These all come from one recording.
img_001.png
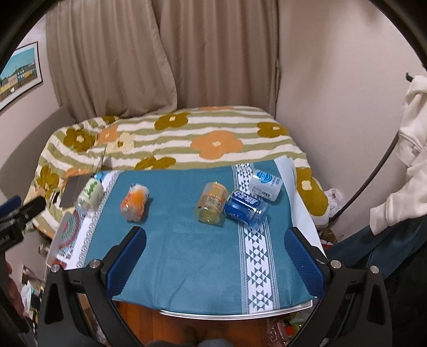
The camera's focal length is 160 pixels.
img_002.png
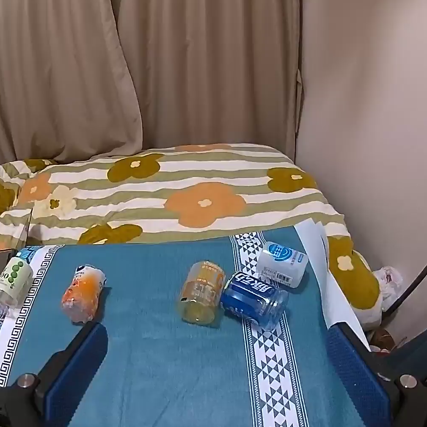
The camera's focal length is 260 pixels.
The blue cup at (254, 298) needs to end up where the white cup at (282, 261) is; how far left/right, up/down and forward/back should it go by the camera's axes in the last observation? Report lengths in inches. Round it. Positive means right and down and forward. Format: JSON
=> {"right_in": 2, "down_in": -2, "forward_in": 2}
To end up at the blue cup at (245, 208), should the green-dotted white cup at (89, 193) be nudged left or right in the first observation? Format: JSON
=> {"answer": "right"}
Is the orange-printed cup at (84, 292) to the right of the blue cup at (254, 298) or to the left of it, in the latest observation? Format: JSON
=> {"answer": "left"}
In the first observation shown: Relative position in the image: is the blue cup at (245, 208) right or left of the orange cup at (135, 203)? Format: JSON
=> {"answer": "right"}
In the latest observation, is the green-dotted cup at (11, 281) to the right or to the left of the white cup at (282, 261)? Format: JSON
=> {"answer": "left"}
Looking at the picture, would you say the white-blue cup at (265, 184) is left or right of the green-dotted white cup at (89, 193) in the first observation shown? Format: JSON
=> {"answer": "right"}
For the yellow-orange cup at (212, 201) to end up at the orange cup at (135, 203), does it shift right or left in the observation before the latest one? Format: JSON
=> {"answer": "left"}
